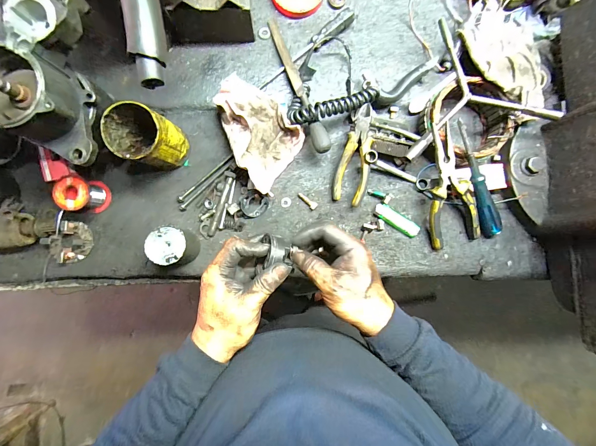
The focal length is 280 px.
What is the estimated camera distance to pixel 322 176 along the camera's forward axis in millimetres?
482

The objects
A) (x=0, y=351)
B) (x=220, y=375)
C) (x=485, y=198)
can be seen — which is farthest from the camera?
(x=0, y=351)

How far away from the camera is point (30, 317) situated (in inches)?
45.74

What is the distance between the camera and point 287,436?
8.34 inches

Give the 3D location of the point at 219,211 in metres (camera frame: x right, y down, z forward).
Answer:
(-0.130, -0.020, 0.471)

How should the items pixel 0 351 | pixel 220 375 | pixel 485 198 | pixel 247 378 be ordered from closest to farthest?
pixel 247 378, pixel 220 375, pixel 485 198, pixel 0 351

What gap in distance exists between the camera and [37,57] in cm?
30.1

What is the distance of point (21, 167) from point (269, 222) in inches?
15.79

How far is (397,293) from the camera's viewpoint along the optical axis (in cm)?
133.1

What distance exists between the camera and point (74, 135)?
0.344 metres

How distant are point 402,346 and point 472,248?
10.67 inches

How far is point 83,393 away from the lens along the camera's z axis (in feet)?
3.723

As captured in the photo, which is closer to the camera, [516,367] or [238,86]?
[238,86]

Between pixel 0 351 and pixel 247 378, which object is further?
pixel 0 351

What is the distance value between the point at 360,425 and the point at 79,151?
1.414ft

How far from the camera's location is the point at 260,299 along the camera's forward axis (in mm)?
299

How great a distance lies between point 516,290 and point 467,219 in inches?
41.55

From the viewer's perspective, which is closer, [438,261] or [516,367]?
[438,261]

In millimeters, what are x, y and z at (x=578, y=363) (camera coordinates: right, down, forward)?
(1152, 578, 1158)

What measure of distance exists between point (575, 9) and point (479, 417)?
55.4 cm

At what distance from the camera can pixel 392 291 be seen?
4.410 feet

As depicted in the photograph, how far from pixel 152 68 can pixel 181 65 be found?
26.0 centimetres

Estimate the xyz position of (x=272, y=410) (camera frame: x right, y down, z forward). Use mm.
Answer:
(-21, 151, 227)
